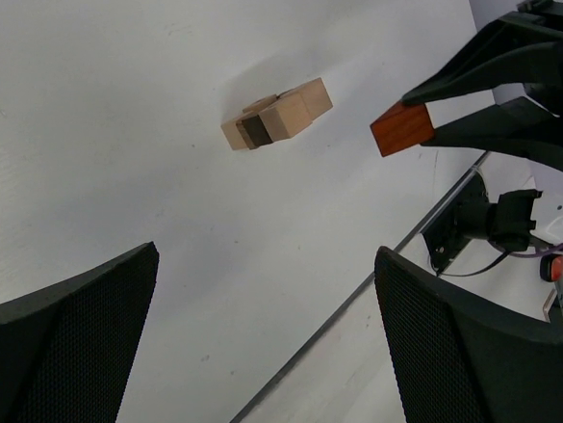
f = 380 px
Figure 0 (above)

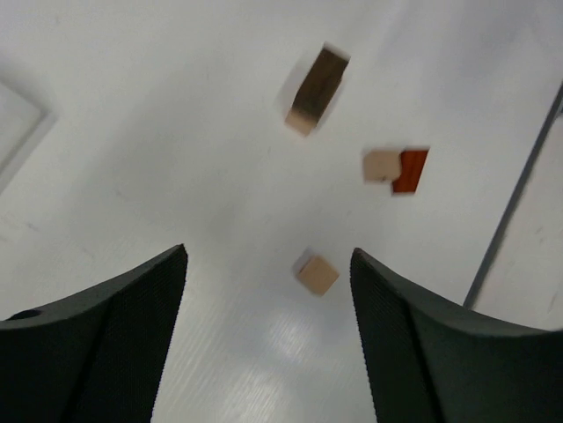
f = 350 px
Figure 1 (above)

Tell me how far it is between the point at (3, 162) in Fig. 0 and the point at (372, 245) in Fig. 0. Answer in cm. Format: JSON {"value_cm": 44.2}
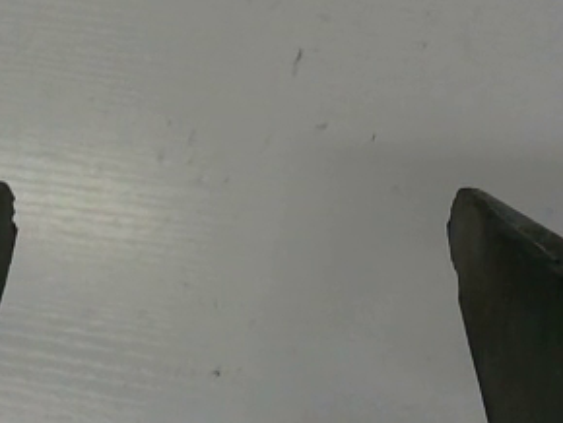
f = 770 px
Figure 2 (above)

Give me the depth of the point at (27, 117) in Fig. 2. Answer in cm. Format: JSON {"value_cm": 30.5}
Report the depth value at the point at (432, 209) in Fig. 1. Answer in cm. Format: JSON {"value_cm": 38.9}
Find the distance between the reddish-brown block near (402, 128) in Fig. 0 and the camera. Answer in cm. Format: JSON {"value_cm": 27.9}
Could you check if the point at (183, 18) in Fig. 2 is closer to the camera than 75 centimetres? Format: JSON {"value": true}
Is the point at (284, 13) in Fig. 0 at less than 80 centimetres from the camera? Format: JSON {"value": true}
